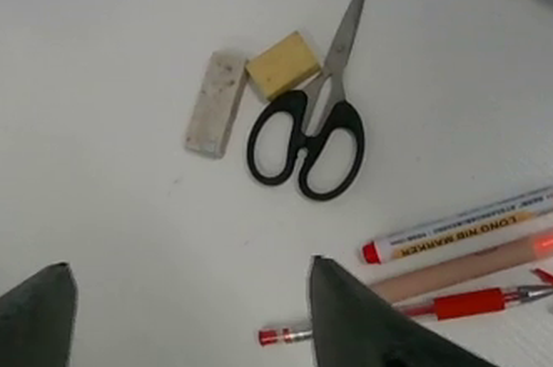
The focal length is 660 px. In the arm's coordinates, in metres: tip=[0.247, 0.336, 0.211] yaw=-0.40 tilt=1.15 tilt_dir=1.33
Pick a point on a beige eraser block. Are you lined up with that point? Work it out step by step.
Beige eraser block: pixel (286, 64)
Where the gripper would land, going straight down: (334, 318)
Error right in the image ≈ -0.014 m
Error up in the image ≈ 0.125 m
Image right, in the arm's axes = (cos(yaw), sin(yaw)) = (cos(-0.40), sin(-0.40)) = (0.921, -0.389)
Image up, in the arm's axes = (-sin(yaw), cos(yaw)) = (0.389, 0.921)
Move = error right · image right + error up · image up = -0.014 · (0.921, -0.389) + 0.125 · (0.389, 0.921) = (0.036, 0.121) m
Goal = tip + move = (0.247, 0.336) + (0.036, 0.121) = (0.283, 0.457) m
Length of the move = √(0.036² + 0.121²) = 0.126 m
Lined up (within 0.02 m)? 0.126 ≥ 0.02, so no
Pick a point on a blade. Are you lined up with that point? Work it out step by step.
Blade: pixel (338, 55)
Where the gripper would land, going straight down: (334, 318)
Error right in the image ≈ 0.011 m
Error up in the image ≈ 0.130 m
Image right, in the arm's axes = (cos(yaw), sin(yaw)) = (cos(-0.40), sin(-0.40)) = (0.921, -0.389)
Image up, in the arm's axes = (-sin(yaw), cos(yaw)) = (0.389, 0.921)
Move = error right · image right + error up · image up = 0.011 · (0.921, -0.389) + 0.130 · (0.389, 0.921) = (0.061, 0.115) m
Goal = tip + move = (0.247, 0.336) + (0.061, 0.115) = (0.308, 0.451) m
Length of the move = √(0.061² + 0.115²) = 0.130 m
Lined up (within 0.02 m)? 0.130 ≥ 0.02, so no
